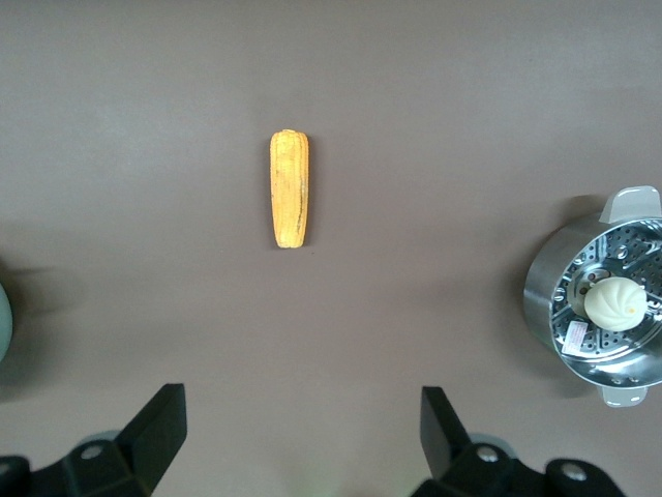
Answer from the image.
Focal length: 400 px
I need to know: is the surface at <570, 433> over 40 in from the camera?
no
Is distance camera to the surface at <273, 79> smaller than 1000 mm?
yes
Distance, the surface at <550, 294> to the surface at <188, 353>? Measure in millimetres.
527 mm
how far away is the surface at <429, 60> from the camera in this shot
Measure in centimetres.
52.7 cm
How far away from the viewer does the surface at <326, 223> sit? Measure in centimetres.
57.2 cm
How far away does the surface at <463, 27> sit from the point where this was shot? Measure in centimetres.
51.9 cm
